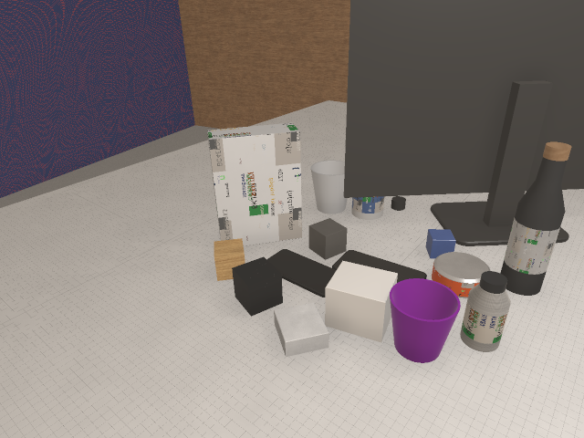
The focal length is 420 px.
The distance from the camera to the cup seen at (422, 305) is 56.9 centimeters.
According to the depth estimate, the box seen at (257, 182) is 74.5 centimeters from the camera.
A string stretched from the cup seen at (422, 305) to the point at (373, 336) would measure 7.9 centimeters.
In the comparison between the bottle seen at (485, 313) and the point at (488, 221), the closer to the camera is the bottle seen at (485, 313).
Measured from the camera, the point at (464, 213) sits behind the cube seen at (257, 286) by 26.6 centimeters.
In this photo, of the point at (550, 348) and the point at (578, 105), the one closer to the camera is the point at (550, 348).
